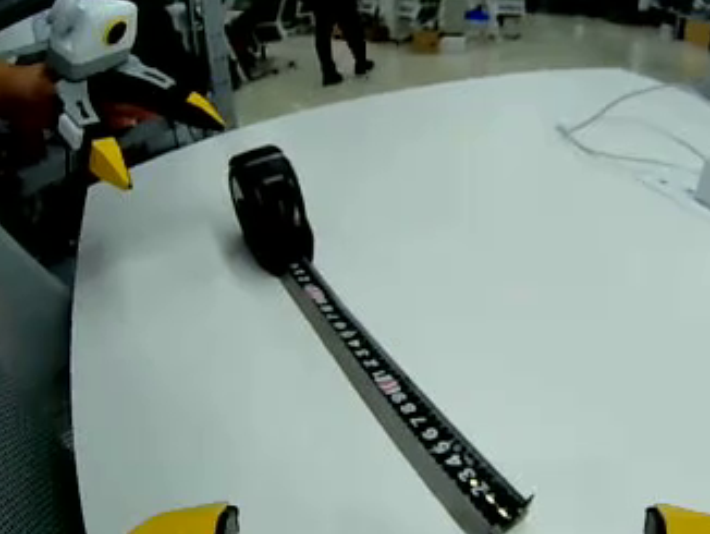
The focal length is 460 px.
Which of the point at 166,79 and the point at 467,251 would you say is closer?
the point at 467,251

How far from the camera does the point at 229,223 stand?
413mm

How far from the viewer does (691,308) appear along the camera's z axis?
272mm

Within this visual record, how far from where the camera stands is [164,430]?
23.9cm

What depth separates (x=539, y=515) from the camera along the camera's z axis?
0.179m

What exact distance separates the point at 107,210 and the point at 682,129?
821mm

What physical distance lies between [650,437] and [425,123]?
1.568ft

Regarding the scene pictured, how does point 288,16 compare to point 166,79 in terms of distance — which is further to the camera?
point 288,16

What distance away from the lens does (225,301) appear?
0.325 m

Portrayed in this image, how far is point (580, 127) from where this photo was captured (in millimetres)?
558

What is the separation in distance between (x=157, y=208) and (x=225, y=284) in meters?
0.181

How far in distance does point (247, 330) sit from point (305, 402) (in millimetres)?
74

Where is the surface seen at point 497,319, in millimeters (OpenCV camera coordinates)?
(92, 34, 287)

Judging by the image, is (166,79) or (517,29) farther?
(517,29)

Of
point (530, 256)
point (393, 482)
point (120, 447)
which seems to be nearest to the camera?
point (393, 482)

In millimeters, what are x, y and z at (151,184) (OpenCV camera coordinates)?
(-248, -99, 514)

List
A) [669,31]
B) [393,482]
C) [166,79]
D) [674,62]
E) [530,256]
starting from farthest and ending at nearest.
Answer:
[669,31]
[674,62]
[166,79]
[530,256]
[393,482]

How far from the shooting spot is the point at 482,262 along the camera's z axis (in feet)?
1.101

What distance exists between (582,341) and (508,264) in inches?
3.46

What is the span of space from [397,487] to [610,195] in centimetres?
36.1

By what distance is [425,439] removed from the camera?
211mm

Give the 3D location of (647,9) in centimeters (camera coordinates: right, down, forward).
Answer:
(323.2, -309.4, 395.7)

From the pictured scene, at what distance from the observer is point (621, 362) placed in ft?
0.801
